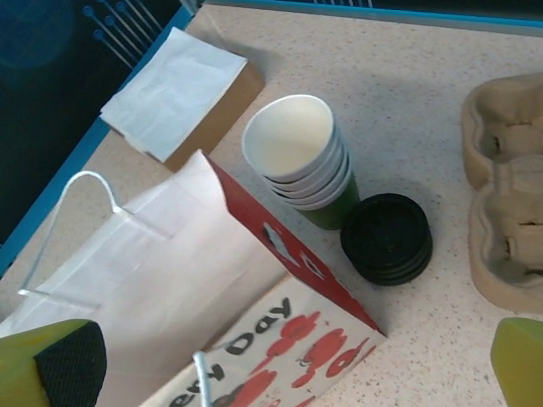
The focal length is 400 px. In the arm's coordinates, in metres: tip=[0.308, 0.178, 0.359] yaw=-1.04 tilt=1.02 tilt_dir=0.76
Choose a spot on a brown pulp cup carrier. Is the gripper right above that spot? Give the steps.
Brown pulp cup carrier: pixel (541, 218)
Spot straight below the gripper: (421, 398)
Error right in the picture ≈ 0.131 m
Error up in the picture ≈ 0.136 m
Picture right, in the arm's axes = (cos(yaw), sin(yaw)) = (cos(-1.04), sin(-1.04)) = (0.506, -0.862)
Picture up, in the arm's axes = (-sin(yaw), cos(yaw)) = (0.862, 0.506)
Move = error right × picture right + error up × picture up = 0.131 × (0.506, -0.862) + 0.136 × (0.862, 0.506) = (0.184, -0.044) m
New position = tip + move = (0.308, 0.178) + (0.184, -0.044) = (0.492, 0.134) m
Distance to move = √(0.184² + (-0.044)²) = 0.189 m
Lined up (within 0.02 m)? 0.189 ≥ 0.02, so no
